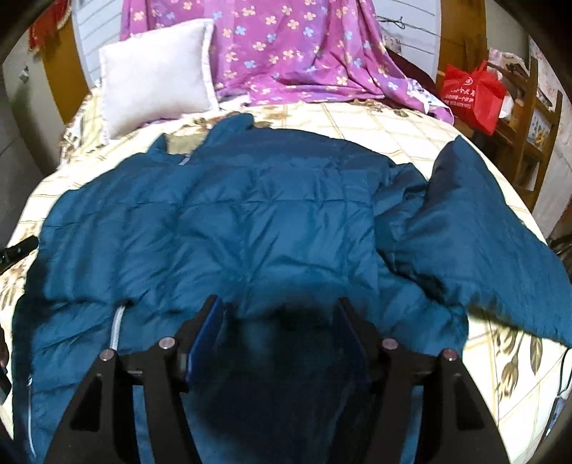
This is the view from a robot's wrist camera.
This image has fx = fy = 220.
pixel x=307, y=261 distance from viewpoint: 14.6 cm
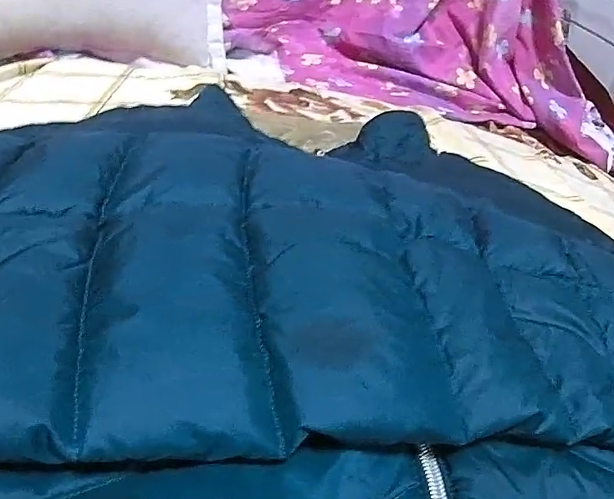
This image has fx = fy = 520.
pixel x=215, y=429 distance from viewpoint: 13.4 cm
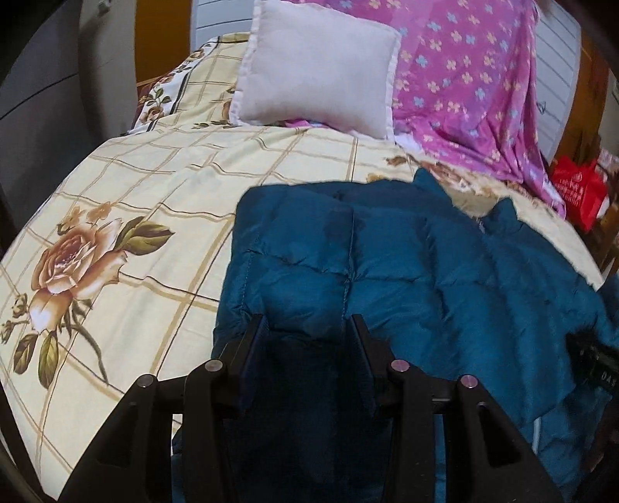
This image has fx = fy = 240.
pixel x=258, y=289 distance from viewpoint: 12.6 cm
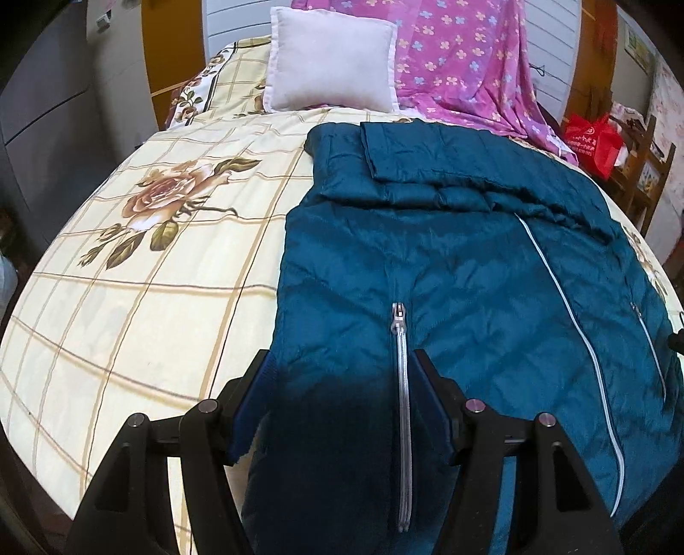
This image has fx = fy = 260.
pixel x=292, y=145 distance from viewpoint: 40.7 cm
